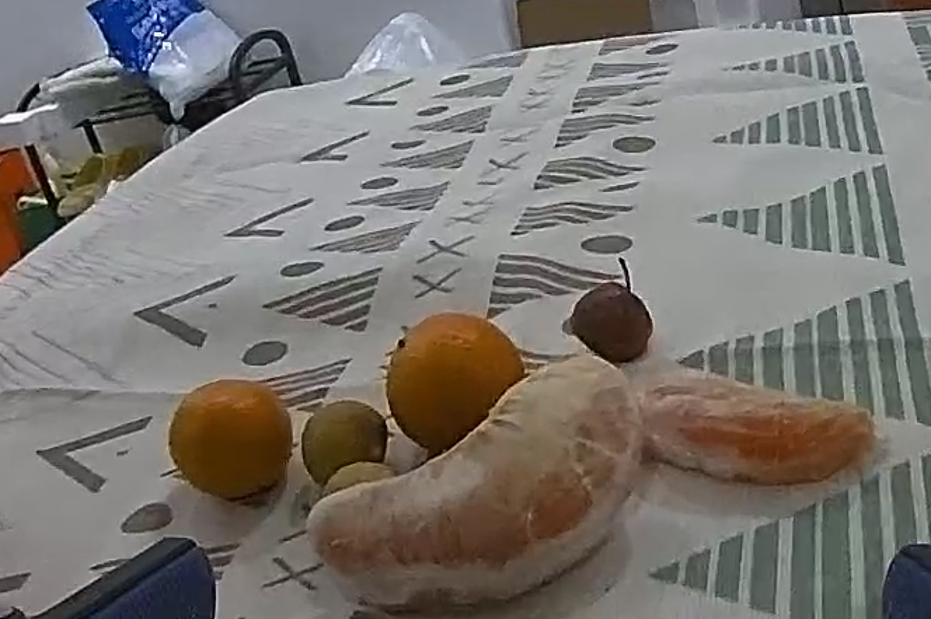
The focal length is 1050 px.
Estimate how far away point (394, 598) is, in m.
0.246
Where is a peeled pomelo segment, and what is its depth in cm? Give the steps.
Position in the image: (711, 426)
Edges: (744, 482), (765, 386)
Size in pixels = √((765 − 744)² + (482 − 386)²) = 98 px
Actual size ≈ 2.6 cm
Distance from the camera = focal length × actual size ÷ size in pixels = 1050 × 2.6 ÷ 98 = 27.9 cm
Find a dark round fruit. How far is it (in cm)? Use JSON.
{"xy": [610, 318], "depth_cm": 32.6}
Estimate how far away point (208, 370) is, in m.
0.387
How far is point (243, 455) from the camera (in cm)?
30.1
